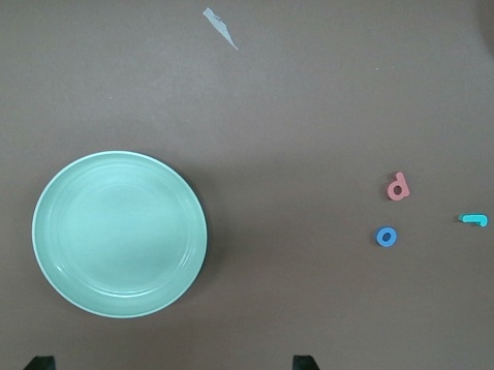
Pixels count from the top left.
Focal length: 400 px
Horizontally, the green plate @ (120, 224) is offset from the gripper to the left.
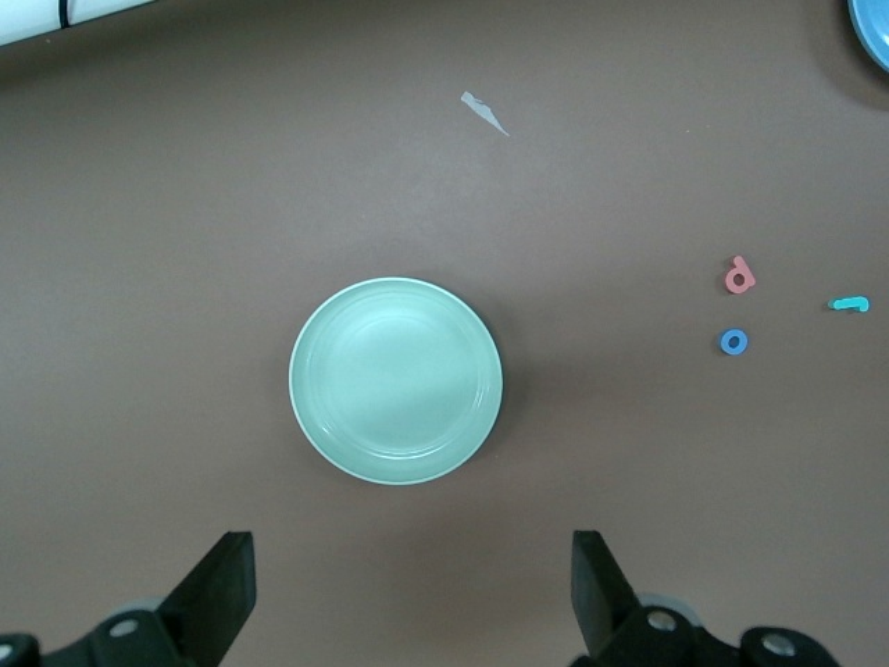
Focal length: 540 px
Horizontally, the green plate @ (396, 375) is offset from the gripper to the left.
